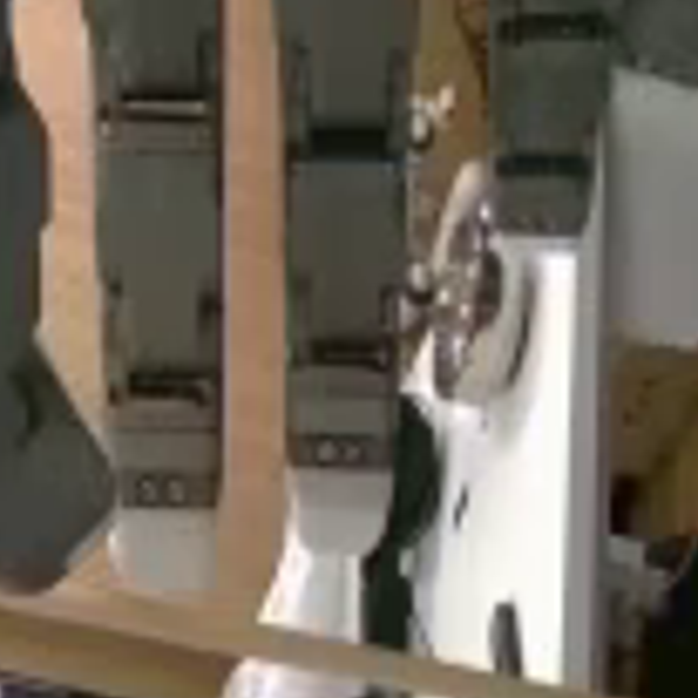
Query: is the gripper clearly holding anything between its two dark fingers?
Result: no, there doesn't seem to be anything gripped between the two fingers.
Query: Tell me: the point at <437, 626> or the spot at <382, 667>, which is nearer the camera?
Result: the spot at <382, 667>
Query: Which one's nearer, the point at <274, 525> or the point at <667, 450>?
Result: the point at <667, 450>
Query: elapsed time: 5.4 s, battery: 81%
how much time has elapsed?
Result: 5.4 s
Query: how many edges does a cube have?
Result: 12 edges
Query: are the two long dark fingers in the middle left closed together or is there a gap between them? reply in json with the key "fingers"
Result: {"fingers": "gap between them"}
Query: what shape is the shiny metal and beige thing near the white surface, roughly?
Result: roughly oval
